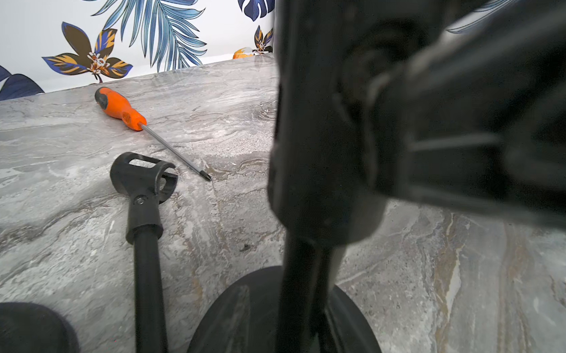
The distance from the camera to the microphone clip at [143, 176] comes out to 203 mm.
The range from the camera to the pole at [147, 277] is 151 mm.
Relative to the camera, the screwdriver at [121, 109] sits at a depth of 310 mm.
The distance from the camera to the point at [180, 286] comes out to 164 mm.
